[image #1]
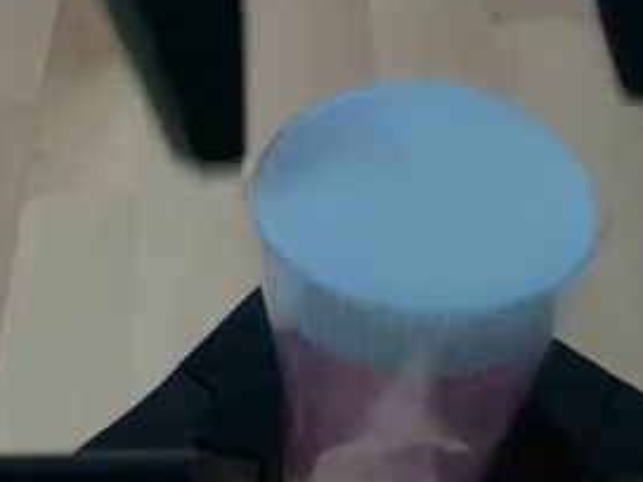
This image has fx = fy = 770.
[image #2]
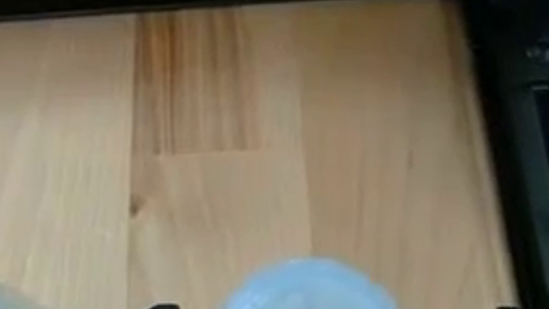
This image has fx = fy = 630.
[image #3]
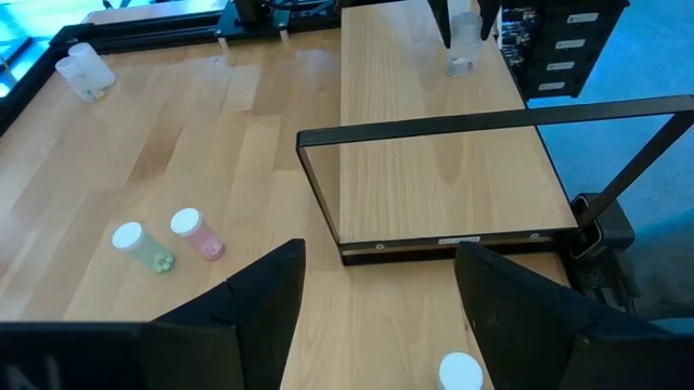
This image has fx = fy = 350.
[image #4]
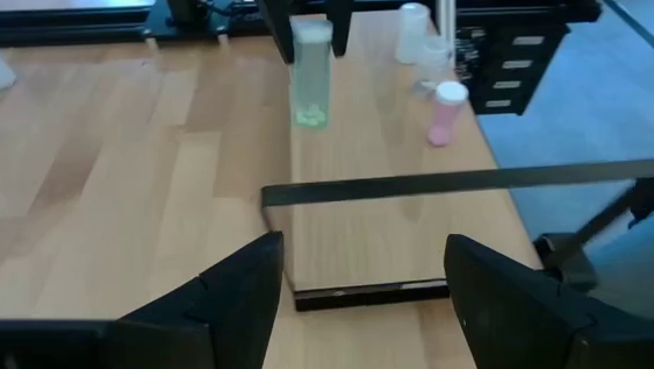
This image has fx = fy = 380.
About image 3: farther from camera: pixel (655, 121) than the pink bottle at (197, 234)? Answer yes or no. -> No.
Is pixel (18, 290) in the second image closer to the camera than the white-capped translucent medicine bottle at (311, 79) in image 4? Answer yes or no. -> Yes.
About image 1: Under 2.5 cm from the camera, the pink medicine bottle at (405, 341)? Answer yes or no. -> No.
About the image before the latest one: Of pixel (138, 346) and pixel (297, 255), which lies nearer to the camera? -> pixel (138, 346)
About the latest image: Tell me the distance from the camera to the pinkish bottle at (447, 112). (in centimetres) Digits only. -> 34.3
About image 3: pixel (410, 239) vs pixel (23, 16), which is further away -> pixel (23, 16)
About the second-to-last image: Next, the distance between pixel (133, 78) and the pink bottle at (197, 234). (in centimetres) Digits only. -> 40.9
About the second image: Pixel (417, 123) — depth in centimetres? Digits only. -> 17.8
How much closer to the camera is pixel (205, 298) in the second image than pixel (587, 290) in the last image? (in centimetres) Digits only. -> 12.7
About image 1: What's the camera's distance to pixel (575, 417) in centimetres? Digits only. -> 6.6
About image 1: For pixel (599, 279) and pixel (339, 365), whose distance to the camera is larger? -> pixel (599, 279)
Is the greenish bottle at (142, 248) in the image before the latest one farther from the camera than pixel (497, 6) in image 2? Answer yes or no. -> Yes.
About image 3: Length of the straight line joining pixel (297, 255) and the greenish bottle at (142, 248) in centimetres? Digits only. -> 28.8
